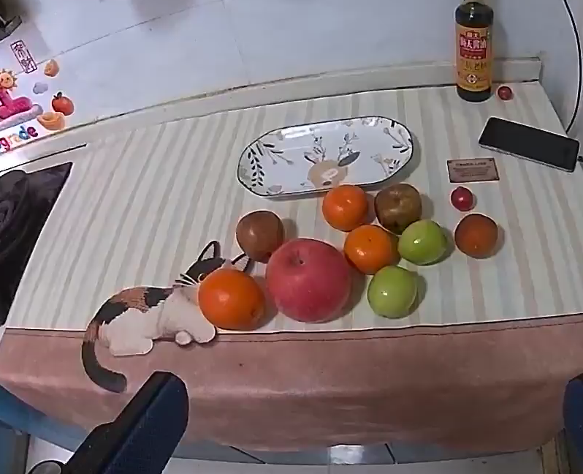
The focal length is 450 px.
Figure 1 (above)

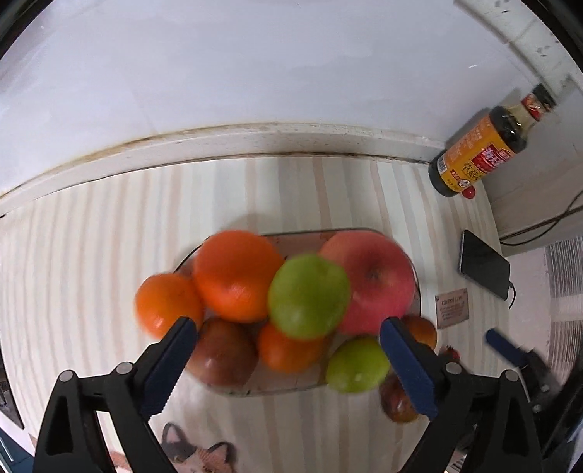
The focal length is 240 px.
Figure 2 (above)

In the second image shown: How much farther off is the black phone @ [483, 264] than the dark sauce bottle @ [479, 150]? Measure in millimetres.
75 millimeters

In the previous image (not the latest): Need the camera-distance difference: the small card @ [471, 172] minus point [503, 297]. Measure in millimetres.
126 millimeters

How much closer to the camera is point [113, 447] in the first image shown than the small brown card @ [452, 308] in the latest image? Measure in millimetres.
181 millimeters

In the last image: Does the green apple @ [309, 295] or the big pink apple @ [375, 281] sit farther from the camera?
the big pink apple

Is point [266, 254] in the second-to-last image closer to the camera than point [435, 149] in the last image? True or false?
false

